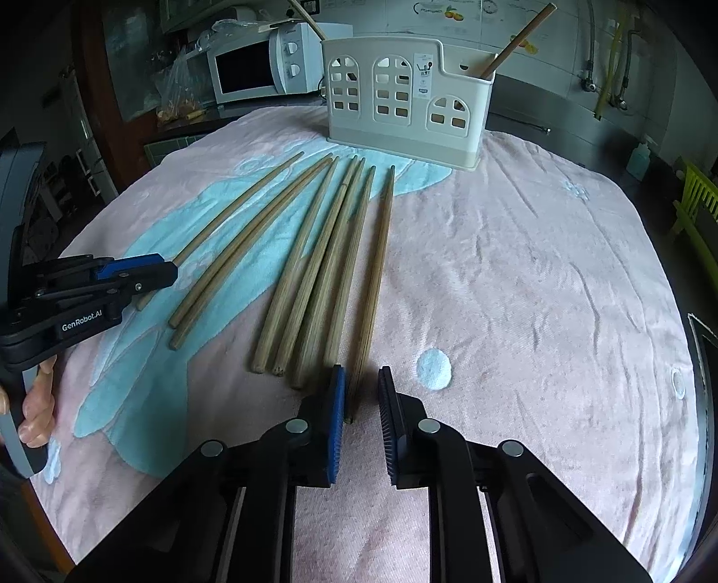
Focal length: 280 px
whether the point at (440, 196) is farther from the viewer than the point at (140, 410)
yes
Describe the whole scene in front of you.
You are in a kitchen, facing a surface covered by a pale pink cloth with a light blue design, where a number of wooden chopsticks are spread out. A white plastic holder with cut-out windows stands behind them with sticks poking out of its top, and a white microwave sits further back. Another black gripper, held by a hand, reaches in from the left.
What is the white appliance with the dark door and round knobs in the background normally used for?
Heating food
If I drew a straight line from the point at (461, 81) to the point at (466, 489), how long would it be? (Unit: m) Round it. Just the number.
0.30
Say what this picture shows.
Your black gripper is held over several wooden chopsticks lying on a pink and blue cloth, with a white plastic holder behind them.
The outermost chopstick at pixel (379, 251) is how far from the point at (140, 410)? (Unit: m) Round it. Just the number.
0.18
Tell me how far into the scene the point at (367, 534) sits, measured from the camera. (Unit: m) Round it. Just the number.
0.08
